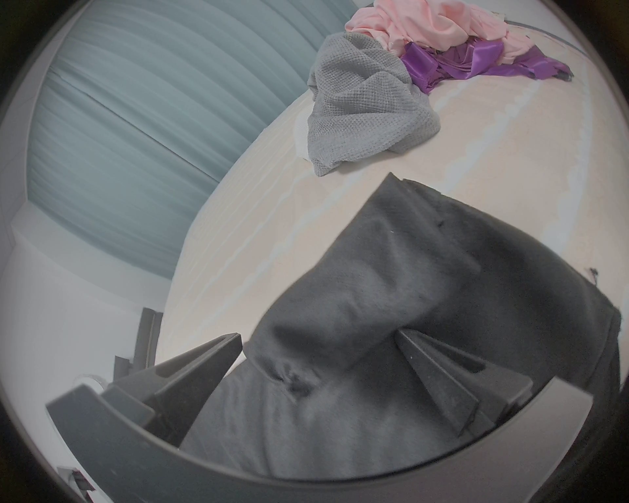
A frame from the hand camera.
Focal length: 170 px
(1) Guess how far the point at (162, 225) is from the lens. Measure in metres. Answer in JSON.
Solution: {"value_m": 1.330}
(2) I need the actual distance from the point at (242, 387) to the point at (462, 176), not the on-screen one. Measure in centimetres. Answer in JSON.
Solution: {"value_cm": 25.3}
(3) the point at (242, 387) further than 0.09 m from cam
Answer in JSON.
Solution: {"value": true}
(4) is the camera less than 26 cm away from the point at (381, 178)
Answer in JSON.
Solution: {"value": true}
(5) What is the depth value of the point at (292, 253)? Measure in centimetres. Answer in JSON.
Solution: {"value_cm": 16.5}
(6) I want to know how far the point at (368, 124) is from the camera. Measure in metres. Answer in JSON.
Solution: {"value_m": 0.128}
